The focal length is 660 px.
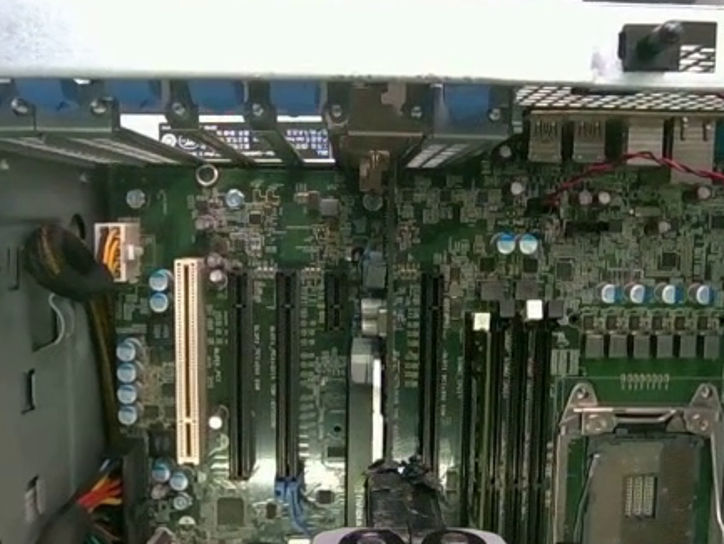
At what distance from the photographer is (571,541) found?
0.951 feet

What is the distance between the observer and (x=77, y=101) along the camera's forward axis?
16.6 cm

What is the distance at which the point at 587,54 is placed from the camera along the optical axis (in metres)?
0.130

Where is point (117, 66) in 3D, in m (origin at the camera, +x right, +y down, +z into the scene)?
(-0.048, -0.040, 0.130)

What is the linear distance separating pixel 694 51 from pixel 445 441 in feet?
0.649

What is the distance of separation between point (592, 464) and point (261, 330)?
0.157 m

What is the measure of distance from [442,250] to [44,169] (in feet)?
0.516

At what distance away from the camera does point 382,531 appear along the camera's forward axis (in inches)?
4.43

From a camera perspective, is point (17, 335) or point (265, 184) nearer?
point (17, 335)

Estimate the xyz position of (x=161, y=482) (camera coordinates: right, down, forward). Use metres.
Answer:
(-0.087, 0.091, 0.283)

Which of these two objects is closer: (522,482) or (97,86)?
(97,86)

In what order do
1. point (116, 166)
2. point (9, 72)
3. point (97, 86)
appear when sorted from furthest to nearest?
point (116, 166)
point (97, 86)
point (9, 72)

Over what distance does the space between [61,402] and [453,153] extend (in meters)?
0.172

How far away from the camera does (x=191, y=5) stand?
0.128 meters

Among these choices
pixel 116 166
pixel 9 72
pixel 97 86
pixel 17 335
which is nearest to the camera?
pixel 9 72

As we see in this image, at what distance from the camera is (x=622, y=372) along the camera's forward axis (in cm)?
28.7

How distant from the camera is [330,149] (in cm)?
22.5

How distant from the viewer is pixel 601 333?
0.285 meters

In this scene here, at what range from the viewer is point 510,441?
0.942 ft

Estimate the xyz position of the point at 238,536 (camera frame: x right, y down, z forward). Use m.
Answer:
(-0.055, 0.117, 0.289)

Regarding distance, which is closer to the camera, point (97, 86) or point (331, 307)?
point (97, 86)

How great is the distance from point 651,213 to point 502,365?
9.2cm

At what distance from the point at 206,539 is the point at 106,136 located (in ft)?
0.626
